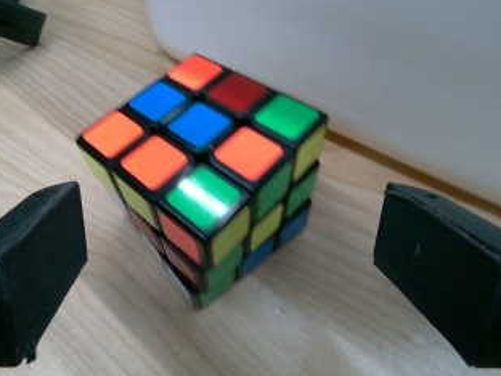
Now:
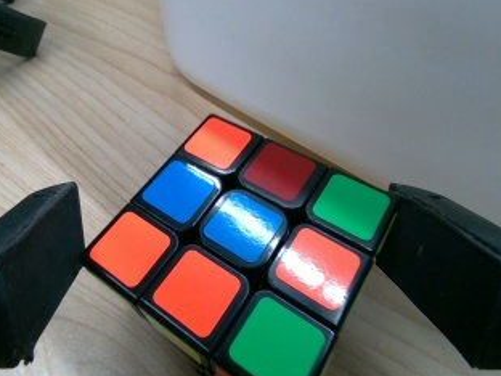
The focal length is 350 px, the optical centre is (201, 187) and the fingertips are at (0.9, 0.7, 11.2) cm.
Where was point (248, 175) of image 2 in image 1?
[212, 94]
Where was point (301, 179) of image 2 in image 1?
[252, 98]
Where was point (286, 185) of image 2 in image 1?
[240, 101]
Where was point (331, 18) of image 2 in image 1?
out of view
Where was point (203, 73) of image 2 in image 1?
[180, 43]
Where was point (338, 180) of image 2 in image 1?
[282, 101]
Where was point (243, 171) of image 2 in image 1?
[209, 90]
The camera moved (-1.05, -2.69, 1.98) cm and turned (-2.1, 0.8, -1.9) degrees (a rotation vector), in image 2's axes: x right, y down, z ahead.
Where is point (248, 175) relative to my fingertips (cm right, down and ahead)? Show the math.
Match in image 1: (212, 94)
Lens distortion: small
With the camera's turn undone = (212, 94) rotated by (2.1, -0.8, 1.9) degrees = (211, 81)
Parallax in y = 81 − 175 = -94 px
Pixels from centre = 81 − 187 = -106 px
Depth = (focal length × move down − pixels from centre × move ahead) ÷ parallax = (350 × (-2.69) − (-106) × 1.98) ÷ (-94) = (-941.5 − (-209.88)) ÷ (-94) = -731.62 ÷ (-94) = 7.8 cm
Right of the camera = (x − centre x) × depth ÷ focal length = (248 − 201) × 7.8 ÷ 350 = 1.0 cm
Down from the camera = (y − centre y) × depth ÷ focal length = (175 − 187) × 7.8 ÷ 350 = -0.3 cm
From the fingertips = (right, down, depth) − fingertips = (1.0, -0.3, 7.8) − (0.9, 0.7, 11.2) = (0.1, -1.0, -3.4) cm
Between the fingers? no
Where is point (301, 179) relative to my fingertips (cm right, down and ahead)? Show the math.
Match in image 1: (252, 98)
Lens distortion: small
With the camera's turn undone = (252, 98) rotated by (2.1, -0.8, 1.9) degrees = (251, 86)
Parallax in y = 86 − 179 = -93 px
Pixels from centre = 86 − 187 = -101 px
Depth = (focal length × move down − pixels from centre × move ahead) ÷ parallax = (350 × (-2.69) − (-101) × 1.98) ÷ (-93) = (-941.5 − (-199.98)) ÷ (-93) = -741.52 ÷ (-93) = 8.0 cm
Right of the camera = (x − centre x) × depth ÷ focal length = (301 − 201) × 8.0 ÷ 350 = 2.3 cm
Down from the camera = (y − centre y) × depth ÷ focal length = (179 − 187) × 8.0 ÷ 350 = -0.2 cm
From the fingertips = (right, down, depth) − fingertips = (2.3, -0.2, 8.0) − (0.9, 0.7, 11.2) = (1.4, -0.9, -3.2) cm
Between the fingers? no
